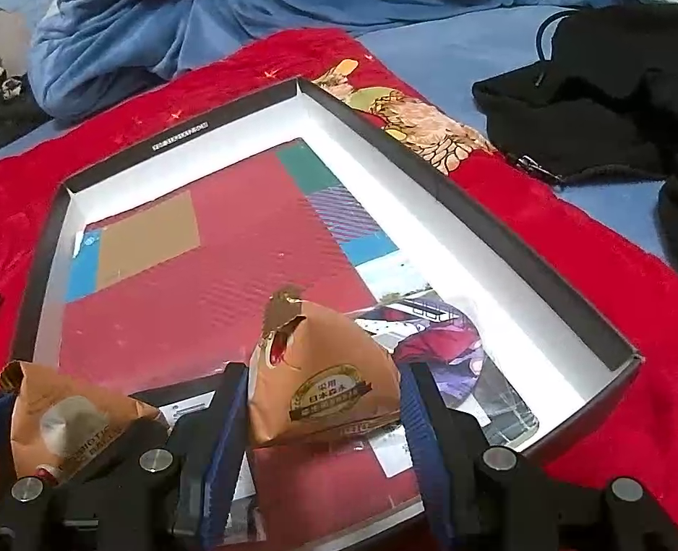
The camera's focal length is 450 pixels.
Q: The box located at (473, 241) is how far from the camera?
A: I'd say 17.6 centimeters.
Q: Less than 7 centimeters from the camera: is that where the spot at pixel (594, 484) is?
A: No
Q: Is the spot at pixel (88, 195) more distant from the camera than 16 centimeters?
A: Yes
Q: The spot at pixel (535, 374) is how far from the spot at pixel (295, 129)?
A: Close to 25.2 centimeters.
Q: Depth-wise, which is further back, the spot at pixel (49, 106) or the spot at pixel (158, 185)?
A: The spot at pixel (49, 106) sits farther back.
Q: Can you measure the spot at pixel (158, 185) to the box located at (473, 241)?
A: Best guess: 23.4 centimeters.
